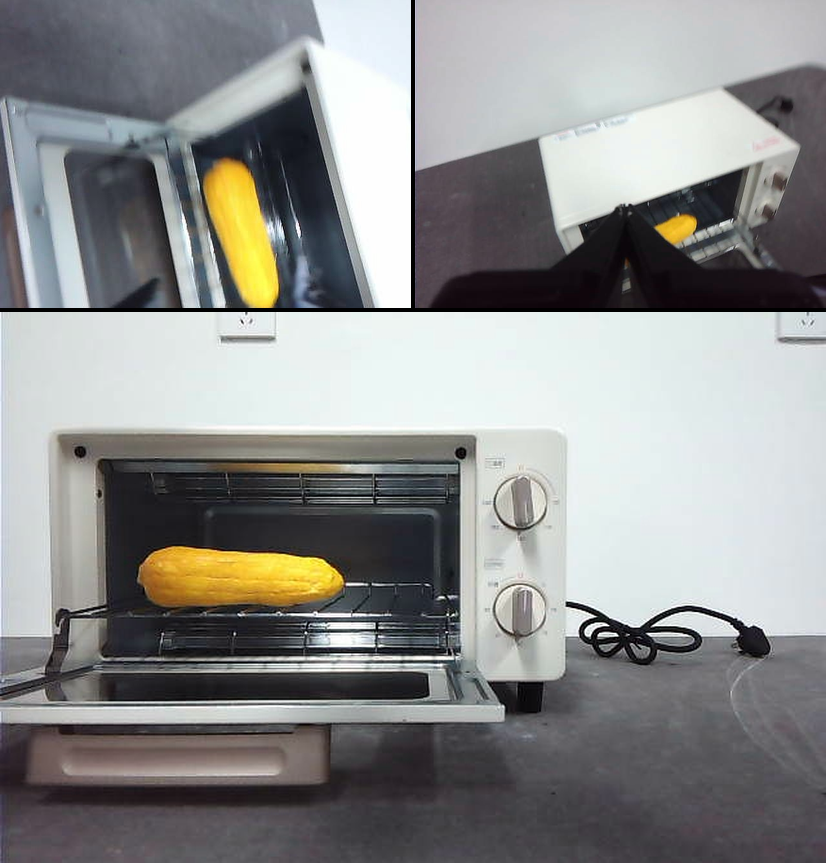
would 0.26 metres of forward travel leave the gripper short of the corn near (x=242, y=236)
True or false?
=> false
